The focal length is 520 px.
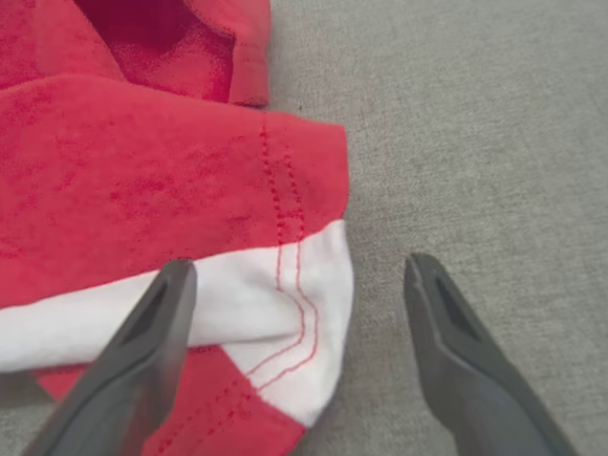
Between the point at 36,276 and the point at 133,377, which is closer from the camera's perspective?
the point at 133,377

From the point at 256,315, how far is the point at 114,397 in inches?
1.83

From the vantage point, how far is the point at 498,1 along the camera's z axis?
0.646 ft

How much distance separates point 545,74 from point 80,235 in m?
0.146

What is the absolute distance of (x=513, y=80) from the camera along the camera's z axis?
165 millimetres

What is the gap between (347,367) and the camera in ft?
0.391

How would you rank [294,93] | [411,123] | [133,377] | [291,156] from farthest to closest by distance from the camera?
[294,93]
[411,123]
[291,156]
[133,377]

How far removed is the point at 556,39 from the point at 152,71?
0.446 ft

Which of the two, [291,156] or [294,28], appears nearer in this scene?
[291,156]

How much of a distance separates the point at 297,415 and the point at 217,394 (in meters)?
0.019

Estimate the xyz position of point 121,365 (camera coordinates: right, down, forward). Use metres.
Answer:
(-0.028, 0.021, 0.078)

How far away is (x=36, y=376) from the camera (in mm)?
132

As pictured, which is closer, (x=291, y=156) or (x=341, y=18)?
(x=291, y=156)

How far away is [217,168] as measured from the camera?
0.121 metres

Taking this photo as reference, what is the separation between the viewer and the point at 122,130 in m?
0.128

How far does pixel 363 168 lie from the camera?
0.510 feet

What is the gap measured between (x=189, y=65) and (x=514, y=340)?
0.128m

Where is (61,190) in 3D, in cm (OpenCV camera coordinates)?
(-6.3, -1.0, 13.2)

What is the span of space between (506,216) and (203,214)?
7.7cm

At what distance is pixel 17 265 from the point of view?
0.439ft

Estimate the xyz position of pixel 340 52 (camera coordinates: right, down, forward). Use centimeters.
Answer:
(1.4, -6.7, 19.7)

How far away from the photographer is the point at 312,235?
115mm

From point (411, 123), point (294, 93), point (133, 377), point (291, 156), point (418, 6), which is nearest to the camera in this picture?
point (133, 377)
